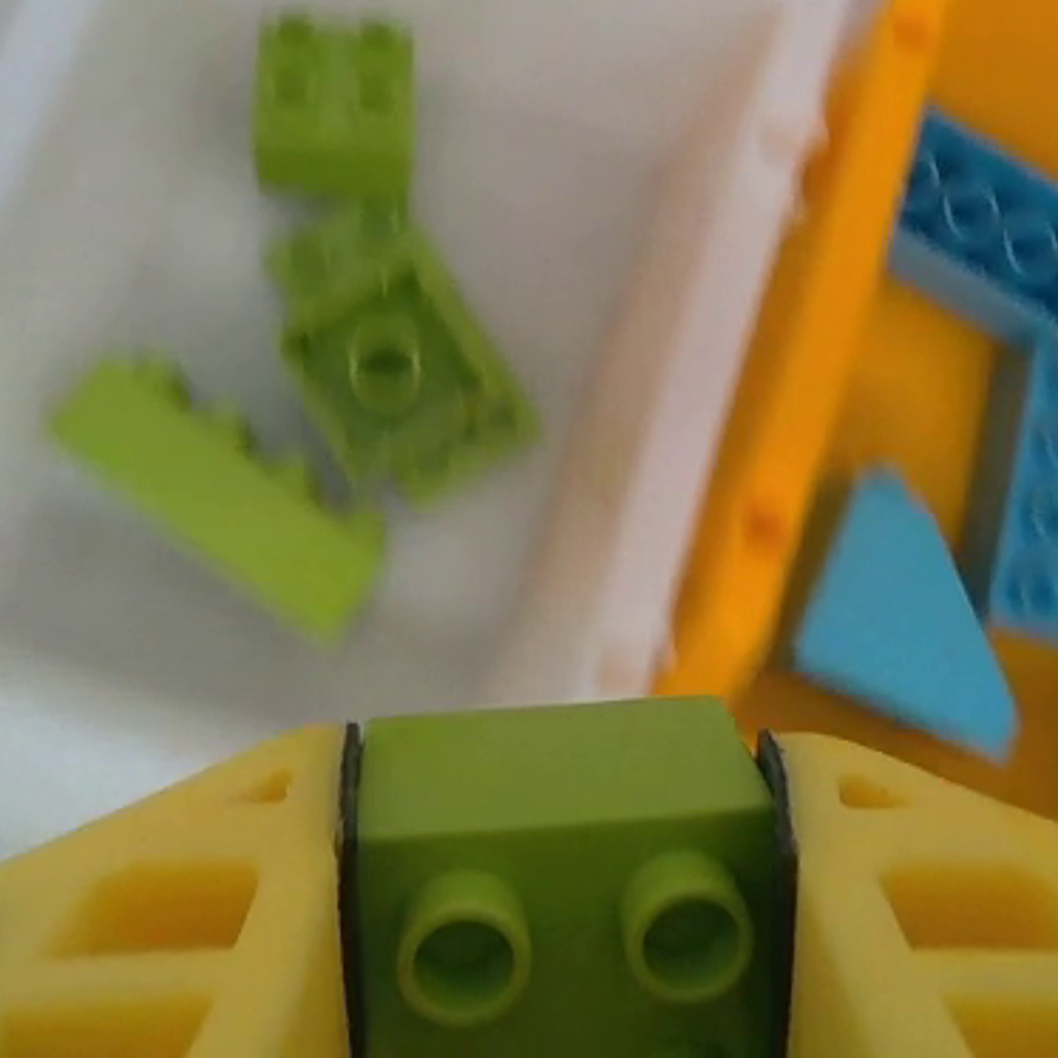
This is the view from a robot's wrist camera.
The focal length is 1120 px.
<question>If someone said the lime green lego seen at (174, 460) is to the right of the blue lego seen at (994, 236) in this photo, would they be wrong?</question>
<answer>Yes.</answer>
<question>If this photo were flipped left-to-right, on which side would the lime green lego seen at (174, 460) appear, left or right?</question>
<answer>Right.</answer>
